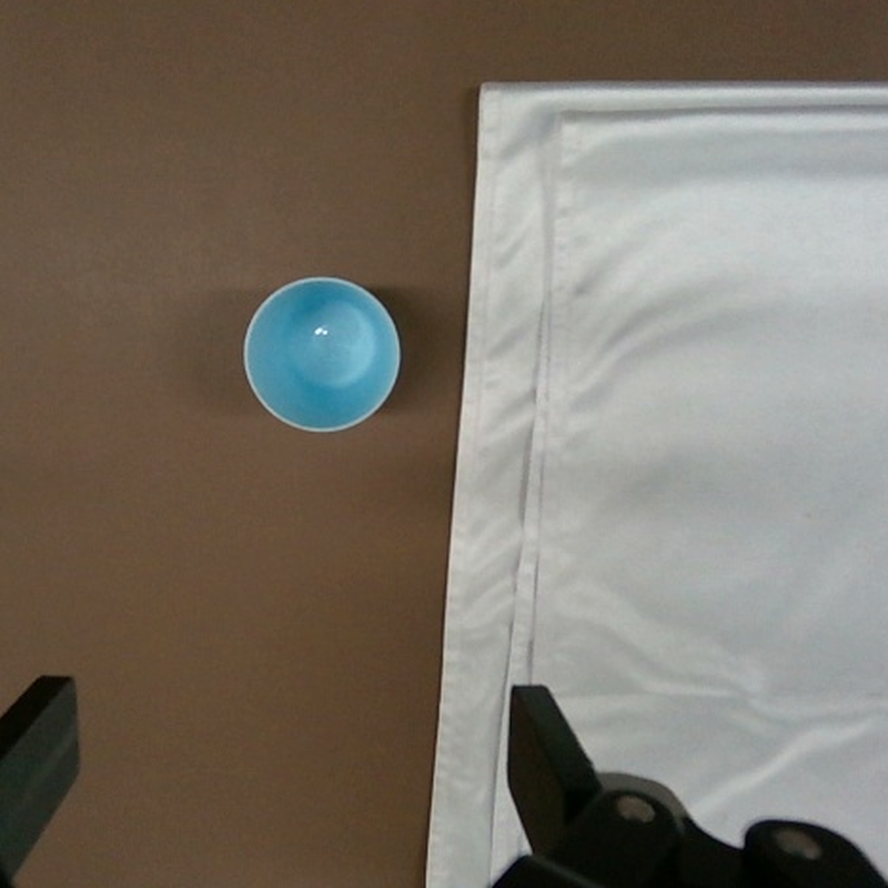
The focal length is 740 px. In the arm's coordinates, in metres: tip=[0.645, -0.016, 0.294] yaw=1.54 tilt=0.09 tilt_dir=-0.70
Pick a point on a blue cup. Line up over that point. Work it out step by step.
Blue cup: pixel (324, 354)
Going straight down, the gripper lands at: (352, 462)
Gap right in the image ≈ -0.015 m
Gap up in the image ≈ 0.067 m
Image right, in the arm's axes = (cos(yaw), sin(yaw)) = (cos(1.54), sin(1.54)) = (0.031, 1.000)
Image up, in the arm's axes = (-sin(yaw), cos(yaw)) = (-1.000, 0.031)
Move = gap right × image right + gap up × image up = -0.015 × (0.031, 1.000) + 0.067 × (-1.000, 0.031) = (-0.067, -0.013) m
New position = tip + move = (0.645, -0.016) + (-0.067, -0.013) = (0.578, -0.029) m
Length of the move = √((-0.067)² + (-0.013)²) = 0.068 m
Lined up to begin with (within 0.02 m)? 0.068 ≥ 0.02, so no
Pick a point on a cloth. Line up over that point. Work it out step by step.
Cloth: pixel (696, 546)
Going straight down, the gripper lands at: (352, 462)
Gap right in the image ≈ 0.212 m
Gap up in the image ≈ -0.056 m
Image right, in the arm's axes = (cos(yaw), sin(yaw)) = (cos(1.54), sin(1.54)) = (0.031, 1.000)
Image up, in the arm's axes = (-sin(yaw), cos(yaw)) = (-1.000, 0.031)
Move = gap right × image right + gap up × image up = 0.212 × (0.031, 1.000) + (-0.056) × (-1.000, 0.031) = (0.063, 0.210) m
New position = tip + move = (0.645, -0.016) + (0.063, 0.210) = (0.708, 0.194) m
Length of the move = √(0.063² + 0.210²) = 0.219 m
Lined up to begin with (within 0.02 m)? 0.219 ≥ 0.02, so no
